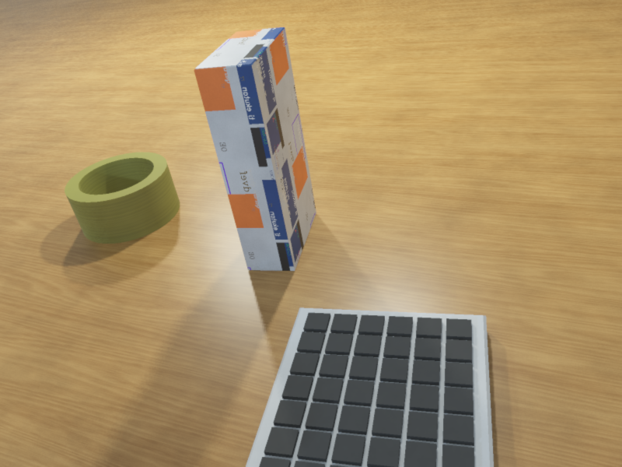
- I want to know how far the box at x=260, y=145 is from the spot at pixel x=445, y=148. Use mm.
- 277 millimetres
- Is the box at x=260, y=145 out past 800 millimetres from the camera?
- Nope.
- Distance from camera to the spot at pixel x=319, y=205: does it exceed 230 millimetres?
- Yep.
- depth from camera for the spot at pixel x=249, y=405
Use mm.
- The spot at pixel x=249, y=405 sits about 350 millimetres away.
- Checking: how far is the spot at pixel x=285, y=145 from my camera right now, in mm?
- About 433 millimetres.
